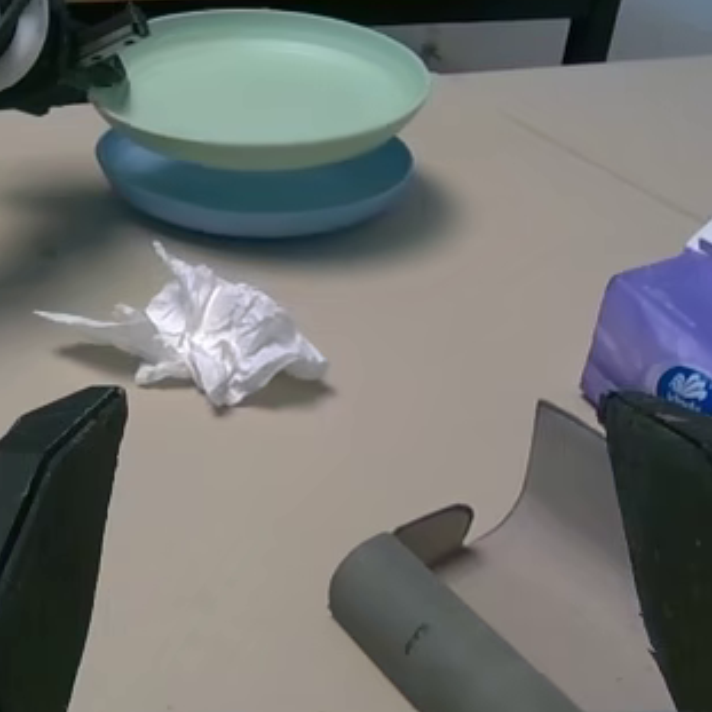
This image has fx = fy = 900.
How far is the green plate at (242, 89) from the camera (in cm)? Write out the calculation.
Physical span ≈ 17.6 cm
Opposite edges: (108, 89), (429, 89)
Apparent span = 429 − 108 = 321 px
Distance from the camera = focal length × physical span / apparent span = 900 × 17.6 / 321 = 49.3 cm
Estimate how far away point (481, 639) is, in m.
0.24
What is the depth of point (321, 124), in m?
0.51
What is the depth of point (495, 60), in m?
1.98
